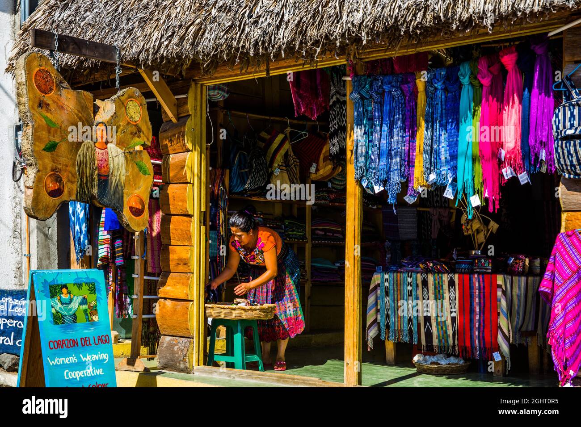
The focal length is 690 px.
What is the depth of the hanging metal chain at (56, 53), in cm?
594.1
